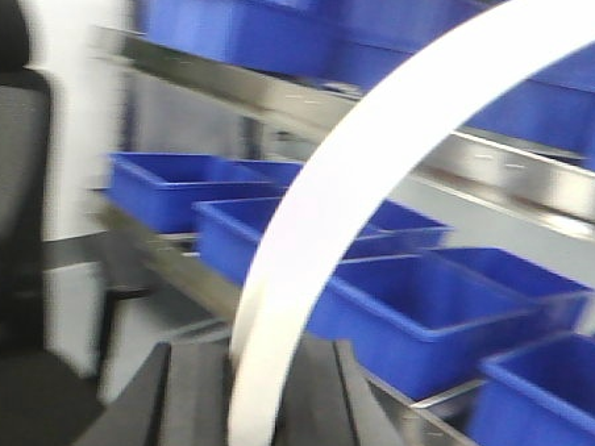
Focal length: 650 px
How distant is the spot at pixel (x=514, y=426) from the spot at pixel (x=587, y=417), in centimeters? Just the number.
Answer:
14.4
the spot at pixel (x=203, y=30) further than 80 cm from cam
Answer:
yes
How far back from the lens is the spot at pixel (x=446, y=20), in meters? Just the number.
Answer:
1.616
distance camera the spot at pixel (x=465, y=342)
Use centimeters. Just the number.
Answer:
139.9
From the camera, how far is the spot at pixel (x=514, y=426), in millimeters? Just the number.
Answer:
1205
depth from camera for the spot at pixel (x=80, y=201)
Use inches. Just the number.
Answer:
83.3
